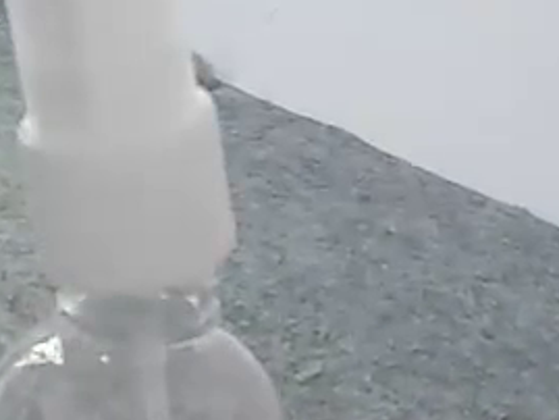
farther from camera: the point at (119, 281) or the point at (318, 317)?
point at (318, 317)
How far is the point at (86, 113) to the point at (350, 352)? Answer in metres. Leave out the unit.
0.308
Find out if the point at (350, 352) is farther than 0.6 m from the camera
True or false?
false
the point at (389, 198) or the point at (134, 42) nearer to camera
point at (134, 42)
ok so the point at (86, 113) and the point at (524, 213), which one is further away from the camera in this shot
point at (524, 213)
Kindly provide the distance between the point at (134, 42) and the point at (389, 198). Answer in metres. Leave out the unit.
0.417
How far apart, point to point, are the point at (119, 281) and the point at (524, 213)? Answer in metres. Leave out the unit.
0.431
